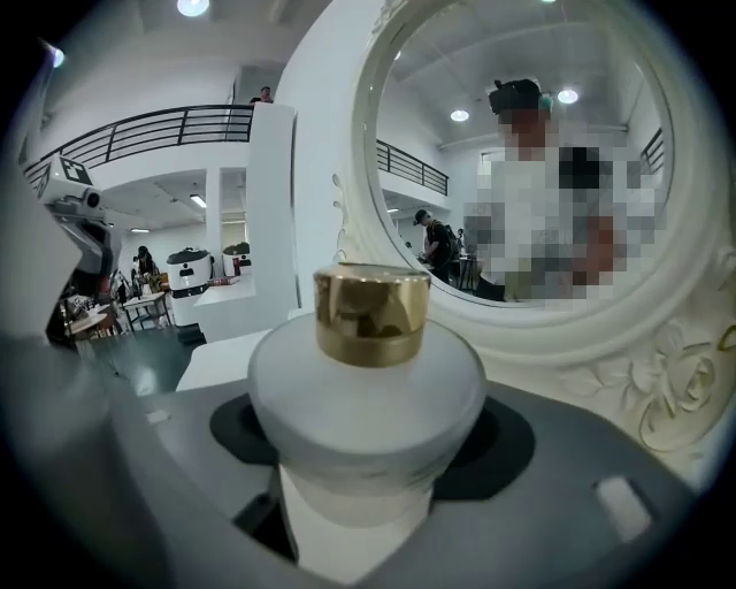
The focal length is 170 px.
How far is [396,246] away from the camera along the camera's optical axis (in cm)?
28.9

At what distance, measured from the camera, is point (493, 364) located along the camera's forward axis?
0.528 ft

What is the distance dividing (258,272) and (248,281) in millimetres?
433

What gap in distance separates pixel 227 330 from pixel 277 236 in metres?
0.646

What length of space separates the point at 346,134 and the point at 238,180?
3932mm

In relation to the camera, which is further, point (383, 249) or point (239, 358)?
point (239, 358)

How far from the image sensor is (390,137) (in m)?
3.414

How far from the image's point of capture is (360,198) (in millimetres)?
306

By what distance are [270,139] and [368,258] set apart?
1.144 metres

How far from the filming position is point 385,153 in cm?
365.7

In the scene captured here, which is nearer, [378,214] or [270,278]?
[378,214]

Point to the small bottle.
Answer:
(369, 391)

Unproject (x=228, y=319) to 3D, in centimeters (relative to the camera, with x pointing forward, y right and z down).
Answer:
(85.5, -82.4, 16.7)

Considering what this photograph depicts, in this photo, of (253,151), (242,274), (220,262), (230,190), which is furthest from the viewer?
(230,190)

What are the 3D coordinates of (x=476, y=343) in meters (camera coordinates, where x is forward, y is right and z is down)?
(0.177, 0.124, 0.060)

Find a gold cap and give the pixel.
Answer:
[372, 313]

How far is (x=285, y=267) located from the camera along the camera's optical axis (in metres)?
1.020

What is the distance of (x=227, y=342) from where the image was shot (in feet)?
1.415

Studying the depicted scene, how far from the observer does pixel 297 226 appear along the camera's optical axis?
951 mm
